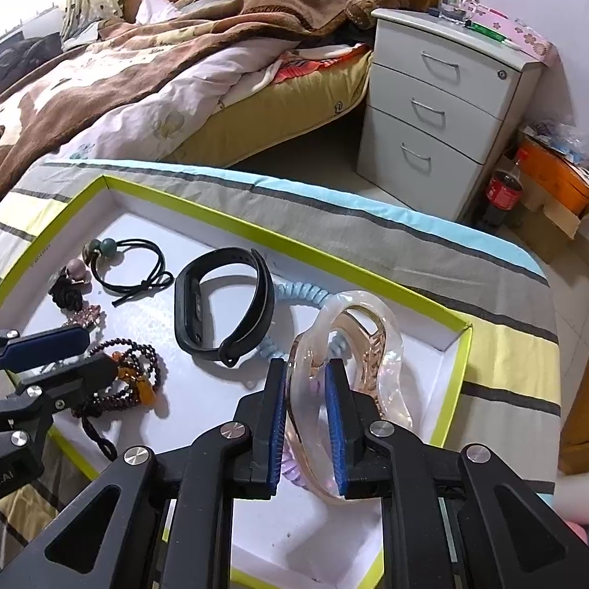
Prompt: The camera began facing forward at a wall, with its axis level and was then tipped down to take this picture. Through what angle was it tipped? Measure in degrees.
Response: 59

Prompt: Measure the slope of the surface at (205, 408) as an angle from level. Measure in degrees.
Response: 0

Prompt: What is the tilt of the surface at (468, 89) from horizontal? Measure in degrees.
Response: 89

